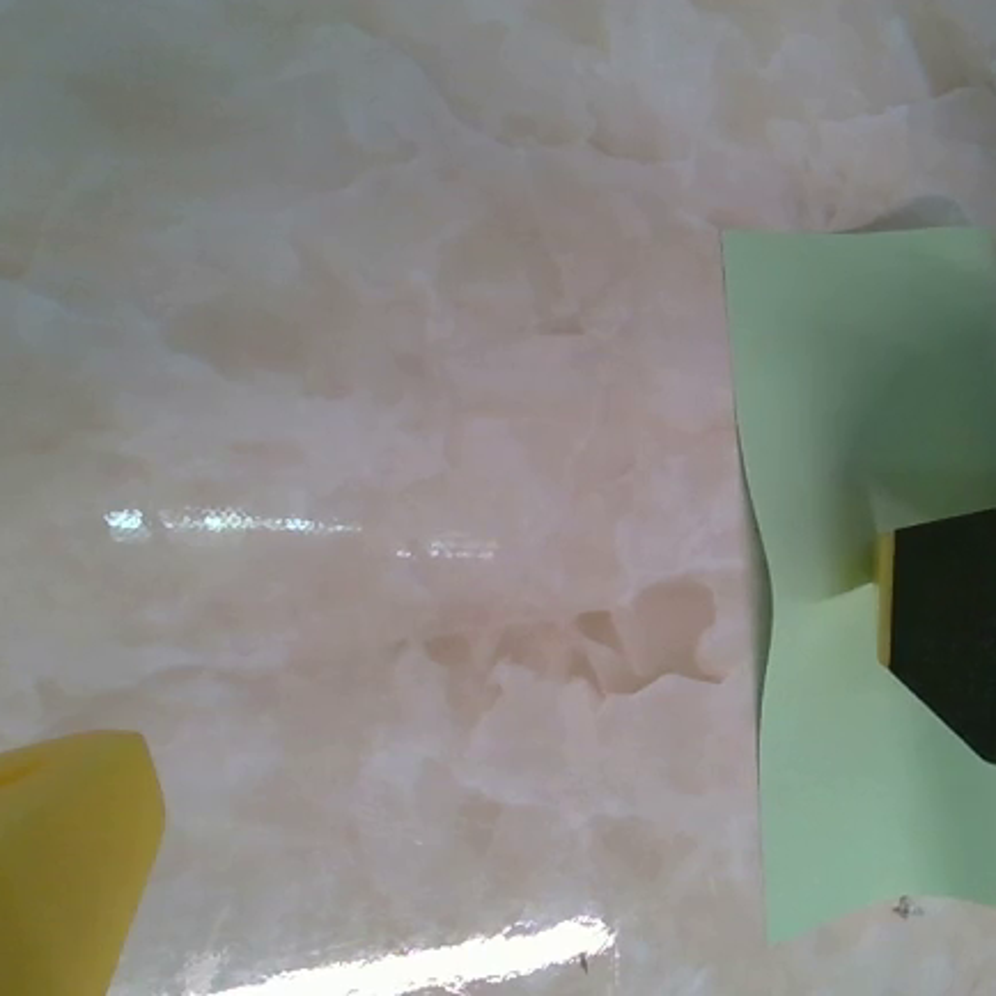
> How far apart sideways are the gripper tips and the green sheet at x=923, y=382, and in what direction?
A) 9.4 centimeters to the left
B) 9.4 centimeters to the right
B) 9.4 centimeters to the right
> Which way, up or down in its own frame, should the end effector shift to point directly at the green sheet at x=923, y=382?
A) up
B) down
B) down
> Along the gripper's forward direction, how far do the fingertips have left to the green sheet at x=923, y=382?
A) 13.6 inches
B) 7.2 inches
B) 7.2 inches
